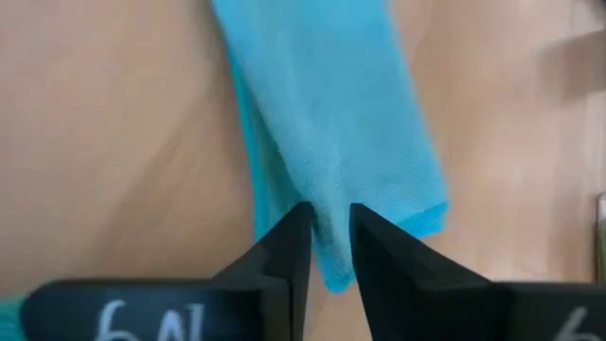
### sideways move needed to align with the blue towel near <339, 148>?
Right 0.3 in.

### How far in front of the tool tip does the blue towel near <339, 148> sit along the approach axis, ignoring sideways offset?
Around 2.1 in.

